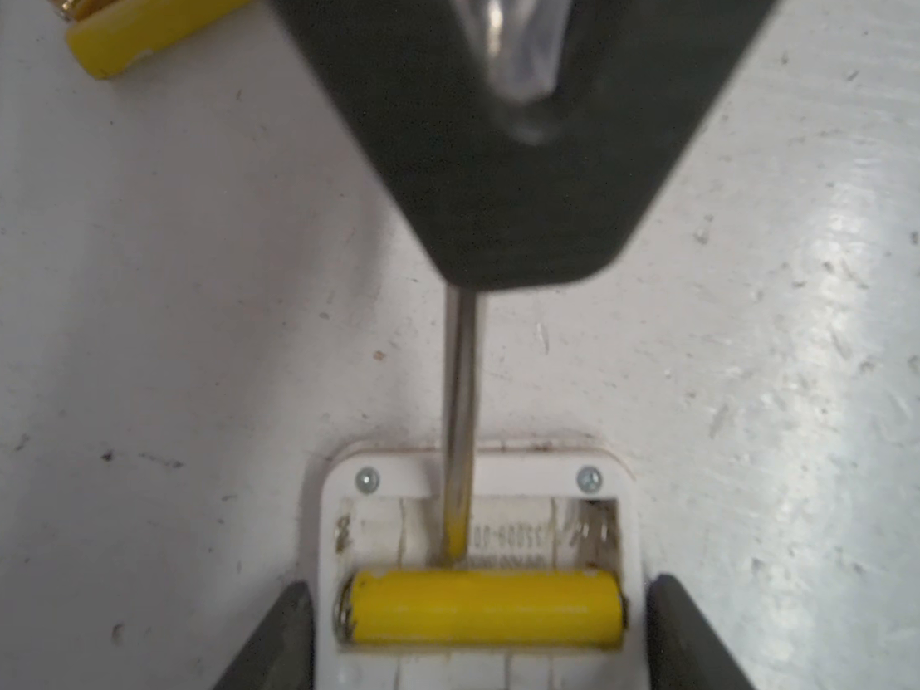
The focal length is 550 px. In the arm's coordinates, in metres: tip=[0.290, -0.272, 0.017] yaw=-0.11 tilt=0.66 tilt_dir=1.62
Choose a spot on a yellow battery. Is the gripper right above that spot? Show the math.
Yellow battery: at (555, 609)
Spot straight below the gripper: (453, 611)
Gap right in the image ≈ 0.017 m
Gap up in the image ≈ 0.003 m
Image right, in the arm's axes = (cos(yaw), sin(yaw)) = (cos(-0.11), sin(-0.11)) = (0.994, -0.110)
Image up, in the arm's axes = (-sin(yaw), cos(yaw)) = (0.110, 0.994)
Move = gap right · image right + gap up · image up = 0.017 · (0.994, -0.110) + 0.003 · (0.110, 0.994) = (0.017, 0.001) m
Goal = tip + move = (0.290, -0.272) + (0.017, 0.001) = (0.307, -0.271) m
Length of the move = √(0.017² + 0.001²) = 0.017 m
Lined up (within 0.02 m)? 0.017 < 0.02, so yes
